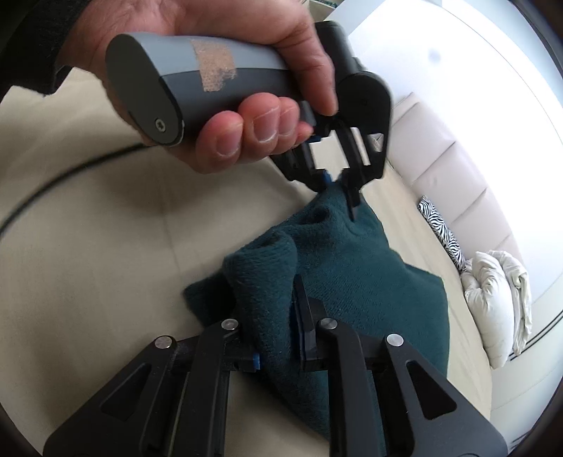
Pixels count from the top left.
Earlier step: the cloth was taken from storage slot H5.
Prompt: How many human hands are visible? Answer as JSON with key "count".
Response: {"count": 1}

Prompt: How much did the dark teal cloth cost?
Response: I can't tell the cloth's price from the photo.

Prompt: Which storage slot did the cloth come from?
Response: The cloth came from storage slot H5.

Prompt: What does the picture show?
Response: A hand holding a grey gripper device pinches a dark teal cloth on a beige surface, with a black gripper in the foreground and a padded headboard and white cushion in the background.

Prompt: depth from camera for the spot at pixel column 372, row 166
Measure in cm.
Response: That's 16.2 cm.

Prompt: how about the spot at pixel column 258, row 213, is it farther than 30 cm from the camera
Response: Nope

Prompt: What depth does the camera see the cream headboard at column 457, row 169 at in cm?
Response: 107.9 cm or so.

Prompt: how far away is the spot at pixel column 93, row 259 from the camera in this shot
Measure in cm.
Response: The camera is 6.6 cm from the spot at pixel column 93, row 259.

